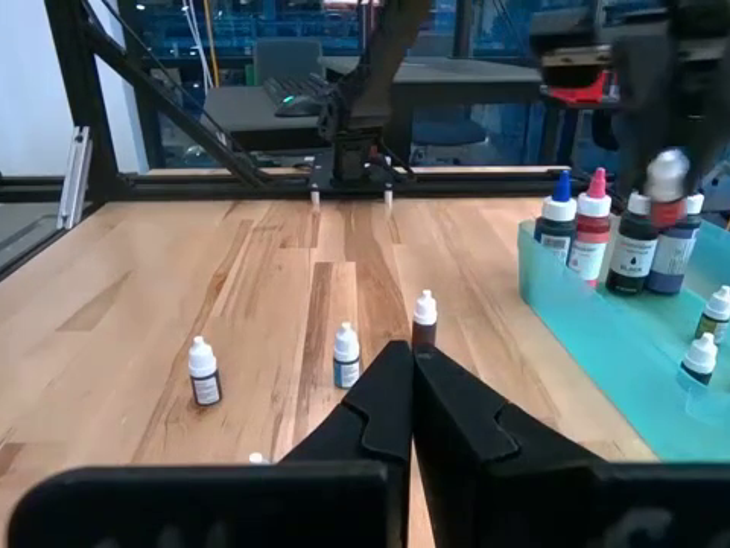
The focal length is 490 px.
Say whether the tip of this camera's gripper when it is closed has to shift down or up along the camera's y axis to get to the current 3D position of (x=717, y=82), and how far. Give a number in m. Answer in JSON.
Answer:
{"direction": "up", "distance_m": 0.107}

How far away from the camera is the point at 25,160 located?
215.1cm

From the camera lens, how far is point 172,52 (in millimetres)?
2963

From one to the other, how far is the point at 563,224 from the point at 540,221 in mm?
19

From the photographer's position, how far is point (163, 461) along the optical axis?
29.0cm

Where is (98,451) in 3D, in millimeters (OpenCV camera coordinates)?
(-162, 107, 297)

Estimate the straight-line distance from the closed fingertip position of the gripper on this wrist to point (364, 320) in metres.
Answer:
0.33

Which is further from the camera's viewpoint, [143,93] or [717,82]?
[143,93]

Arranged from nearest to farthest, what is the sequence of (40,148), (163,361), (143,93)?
(163,361) < (143,93) < (40,148)

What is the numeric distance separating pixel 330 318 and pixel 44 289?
0.948 feet

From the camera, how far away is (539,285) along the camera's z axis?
430mm

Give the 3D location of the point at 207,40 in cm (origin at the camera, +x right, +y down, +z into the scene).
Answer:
(-93.5, -138.6, 293.2)

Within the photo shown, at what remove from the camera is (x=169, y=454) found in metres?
0.29

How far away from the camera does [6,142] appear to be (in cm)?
206.1

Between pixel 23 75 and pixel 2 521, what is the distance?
2.44 m

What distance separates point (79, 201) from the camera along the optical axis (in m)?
0.67

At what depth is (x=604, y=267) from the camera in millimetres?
495

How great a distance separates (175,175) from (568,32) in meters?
0.65

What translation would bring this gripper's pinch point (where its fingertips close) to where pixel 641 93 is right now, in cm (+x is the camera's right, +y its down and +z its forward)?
(12.5, -10.8, 13.3)

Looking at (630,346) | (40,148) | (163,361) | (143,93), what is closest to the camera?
(630,346)

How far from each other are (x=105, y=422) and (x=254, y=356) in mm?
111

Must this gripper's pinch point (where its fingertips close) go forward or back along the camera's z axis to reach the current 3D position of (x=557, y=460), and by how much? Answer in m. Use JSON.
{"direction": "back", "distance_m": 0.052}

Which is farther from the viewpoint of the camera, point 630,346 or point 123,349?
point 123,349

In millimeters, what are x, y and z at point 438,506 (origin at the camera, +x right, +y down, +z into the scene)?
(12, 37, 78)

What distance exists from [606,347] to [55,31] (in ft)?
2.39

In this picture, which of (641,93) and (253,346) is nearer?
(641,93)

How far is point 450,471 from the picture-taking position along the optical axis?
71mm
